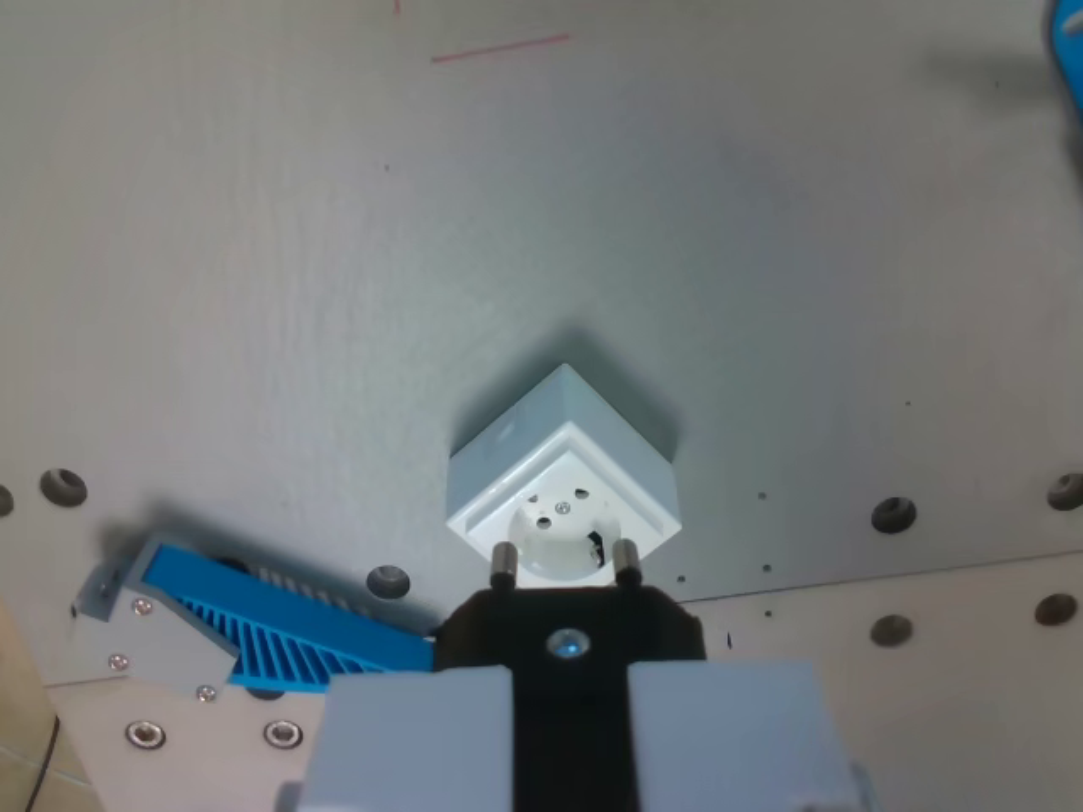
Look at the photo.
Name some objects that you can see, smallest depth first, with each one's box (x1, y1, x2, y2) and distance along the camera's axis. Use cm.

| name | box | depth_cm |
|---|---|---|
| white power socket | [447, 364, 680, 587] | 35.1 |
| blue object | [144, 545, 433, 692] | 40.4 |

